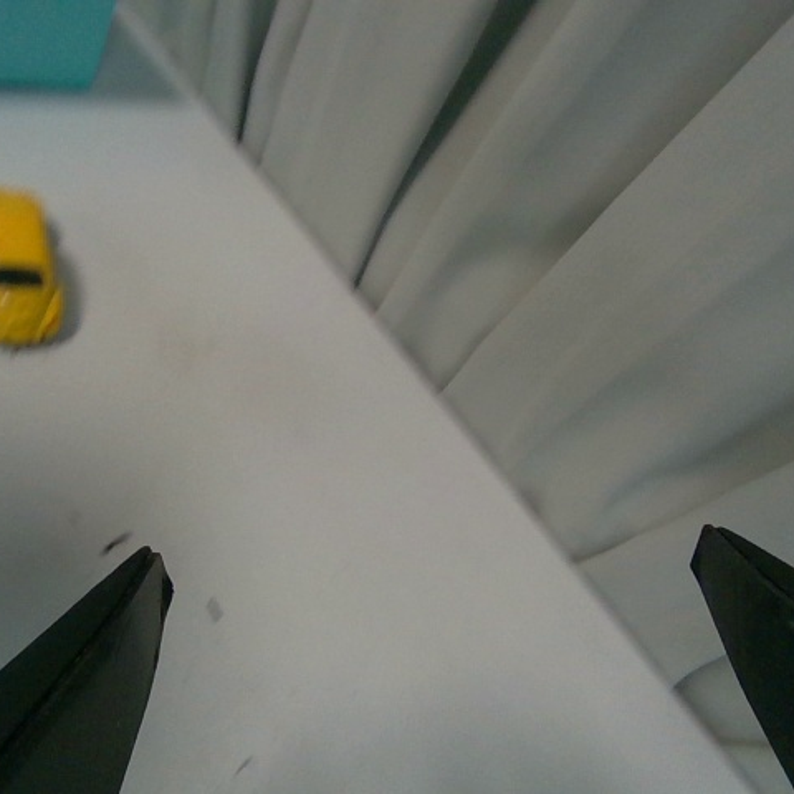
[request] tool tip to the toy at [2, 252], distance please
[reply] Looks like 30.8 cm.
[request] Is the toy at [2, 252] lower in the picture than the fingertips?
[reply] No.
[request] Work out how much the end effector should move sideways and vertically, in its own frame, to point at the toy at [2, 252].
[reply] The gripper should go 18.3 cm left and 2.8 cm down.
